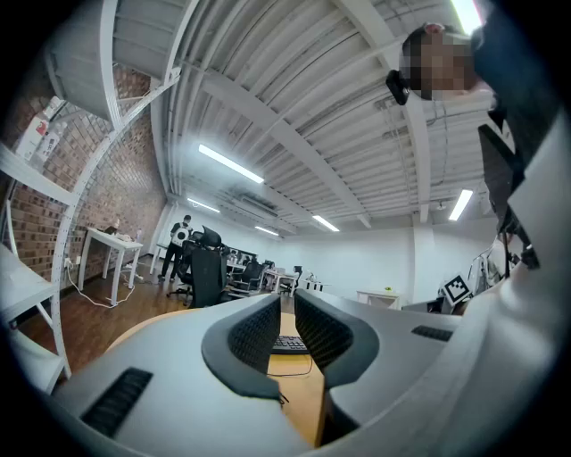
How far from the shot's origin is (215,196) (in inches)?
152.08

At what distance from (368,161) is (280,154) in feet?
4.989

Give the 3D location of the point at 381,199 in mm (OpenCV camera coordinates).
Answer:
(2239, -684, 2793)

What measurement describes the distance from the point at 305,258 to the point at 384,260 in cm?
260.5

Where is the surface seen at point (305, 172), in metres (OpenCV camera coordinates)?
(0.366, -1.116, 2.576)

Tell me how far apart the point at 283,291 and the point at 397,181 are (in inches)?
178.55

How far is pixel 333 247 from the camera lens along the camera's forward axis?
4338 millimetres

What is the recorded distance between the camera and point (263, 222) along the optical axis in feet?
15.317

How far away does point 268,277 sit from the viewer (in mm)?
4642

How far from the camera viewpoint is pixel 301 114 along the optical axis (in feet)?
4.791

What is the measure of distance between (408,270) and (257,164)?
14.465ft

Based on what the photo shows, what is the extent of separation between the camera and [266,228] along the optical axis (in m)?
4.816

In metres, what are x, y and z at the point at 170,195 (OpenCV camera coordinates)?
(-3.683, -1.049, 3.414)

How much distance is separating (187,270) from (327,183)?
9.256ft

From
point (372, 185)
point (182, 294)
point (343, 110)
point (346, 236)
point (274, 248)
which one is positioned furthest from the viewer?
point (274, 248)

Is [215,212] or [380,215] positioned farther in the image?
[215,212]

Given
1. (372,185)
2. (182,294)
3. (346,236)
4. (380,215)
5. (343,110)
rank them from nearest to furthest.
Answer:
(343,110), (182,294), (372,185), (380,215), (346,236)

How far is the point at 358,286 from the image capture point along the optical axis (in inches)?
133.19

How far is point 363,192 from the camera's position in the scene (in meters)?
2.732

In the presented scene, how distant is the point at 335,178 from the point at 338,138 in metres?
0.788

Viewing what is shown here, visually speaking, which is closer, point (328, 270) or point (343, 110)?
point (343, 110)

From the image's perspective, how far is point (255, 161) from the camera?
247.5 centimetres

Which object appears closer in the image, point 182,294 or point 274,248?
point 182,294
